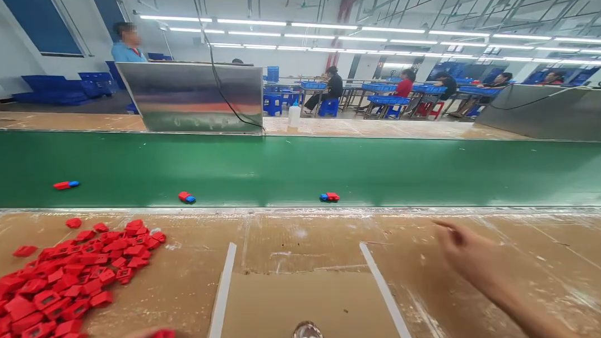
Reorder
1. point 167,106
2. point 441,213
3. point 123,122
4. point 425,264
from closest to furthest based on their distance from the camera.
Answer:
point 425,264, point 441,213, point 167,106, point 123,122

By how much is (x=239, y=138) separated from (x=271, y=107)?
2.896 m

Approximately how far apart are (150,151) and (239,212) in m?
0.884

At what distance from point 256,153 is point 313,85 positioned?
2.996 metres

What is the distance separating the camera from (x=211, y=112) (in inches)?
32.31

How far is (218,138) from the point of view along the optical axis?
3.038 ft

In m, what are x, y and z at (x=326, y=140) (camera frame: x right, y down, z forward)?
(0.139, -0.215, 1.029)

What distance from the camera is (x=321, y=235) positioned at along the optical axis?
42.2cm

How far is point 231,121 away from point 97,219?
0.707 m

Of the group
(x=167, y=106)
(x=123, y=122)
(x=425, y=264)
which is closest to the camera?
(x=425, y=264)

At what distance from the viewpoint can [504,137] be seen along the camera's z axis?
1471mm

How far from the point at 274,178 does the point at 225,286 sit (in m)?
0.936

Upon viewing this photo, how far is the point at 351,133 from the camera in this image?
1089mm

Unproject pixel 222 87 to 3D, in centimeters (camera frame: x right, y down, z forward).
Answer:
(-34.1, -47.6, 72.3)

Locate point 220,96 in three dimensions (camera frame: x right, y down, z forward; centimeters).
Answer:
(-37.0, -44.4, 75.9)

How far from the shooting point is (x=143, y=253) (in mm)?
309

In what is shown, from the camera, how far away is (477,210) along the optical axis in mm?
608

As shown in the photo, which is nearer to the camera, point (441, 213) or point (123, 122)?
point (441, 213)

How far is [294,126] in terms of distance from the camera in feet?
3.517

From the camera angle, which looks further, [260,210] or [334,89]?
[334,89]

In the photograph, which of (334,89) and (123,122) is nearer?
(123,122)

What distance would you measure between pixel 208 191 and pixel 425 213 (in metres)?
1.205

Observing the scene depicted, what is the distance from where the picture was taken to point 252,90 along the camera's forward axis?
765mm
